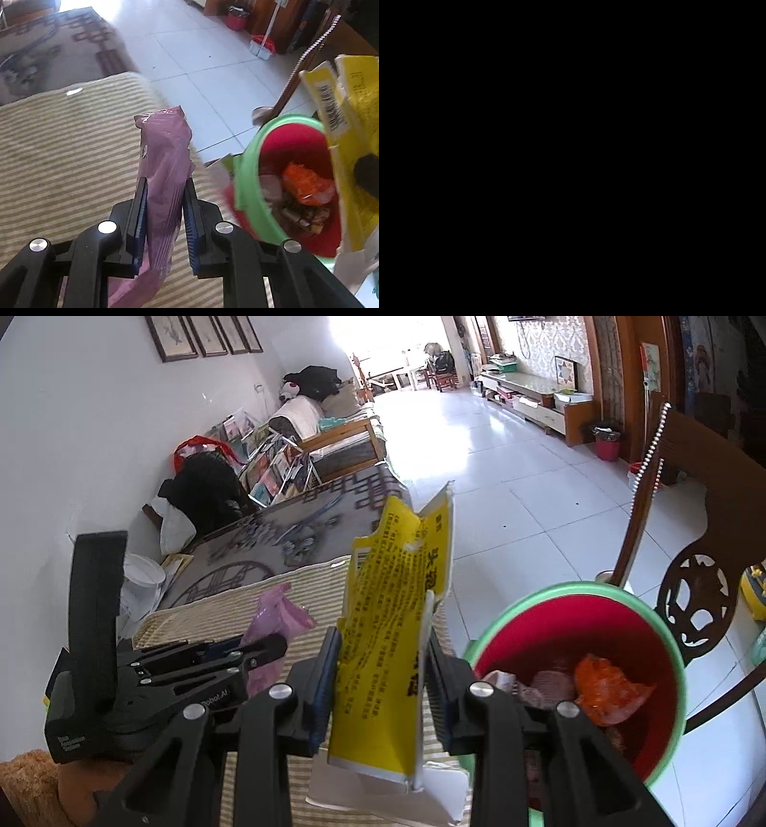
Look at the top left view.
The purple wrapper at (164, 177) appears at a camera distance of 0.109 meters.
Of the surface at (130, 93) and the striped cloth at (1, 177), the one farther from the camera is the surface at (130, 93).
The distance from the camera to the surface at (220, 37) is 1.953 meters.
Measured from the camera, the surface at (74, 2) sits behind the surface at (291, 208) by 1.548 meters.
